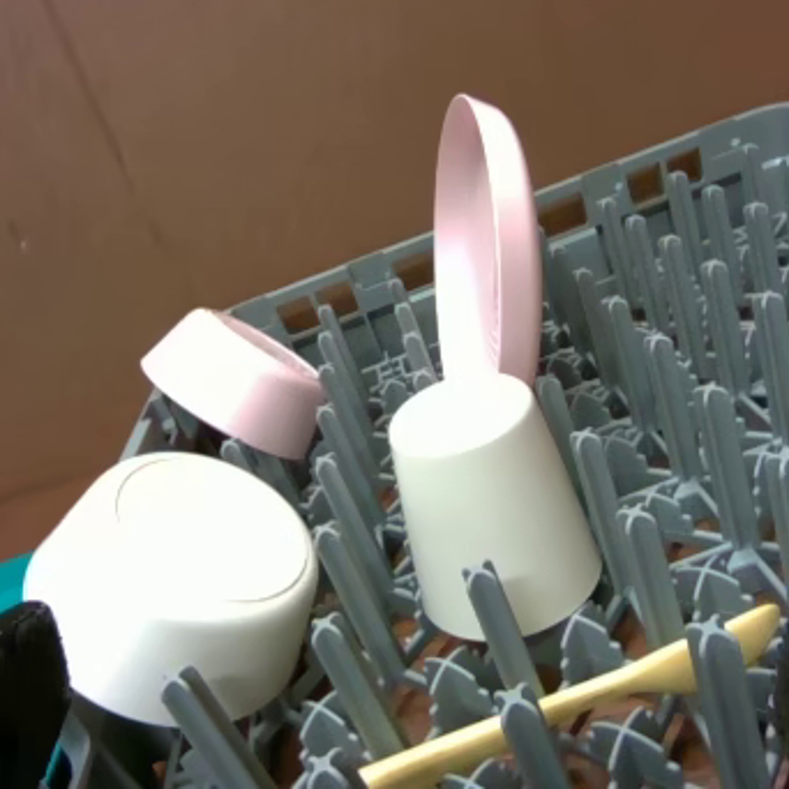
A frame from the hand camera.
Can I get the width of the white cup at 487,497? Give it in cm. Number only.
6.4
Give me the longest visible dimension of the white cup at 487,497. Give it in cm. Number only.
10.1
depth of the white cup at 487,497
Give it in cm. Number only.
26.9
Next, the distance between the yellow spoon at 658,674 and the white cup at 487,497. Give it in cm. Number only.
8.1
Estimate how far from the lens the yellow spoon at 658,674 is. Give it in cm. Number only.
24.7
